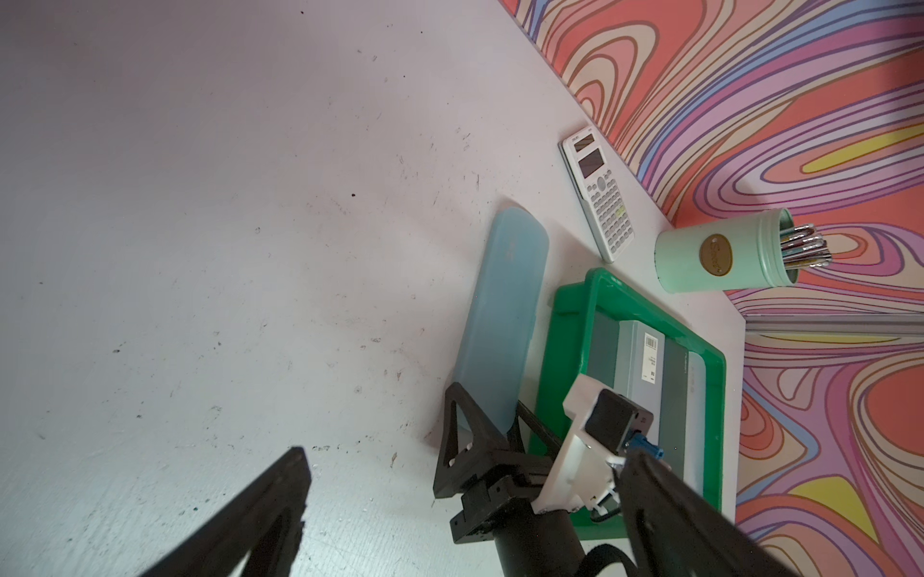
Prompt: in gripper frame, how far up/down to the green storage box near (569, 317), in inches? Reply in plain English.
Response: The up/down offset of the green storage box near (569, 317) from the tool axis, in the gripper's own frame, is 4.1 inches down.

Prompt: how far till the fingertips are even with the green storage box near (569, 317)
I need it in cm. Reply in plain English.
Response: Along the tool axis, the green storage box near (569, 317) sits beyond the tool tip by 24.1 centimeters.

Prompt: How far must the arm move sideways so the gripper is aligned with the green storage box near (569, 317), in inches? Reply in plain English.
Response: Centering the tool tip on the green storage box near (569, 317) calls for a sideways translation of 4.6 inches to the right.

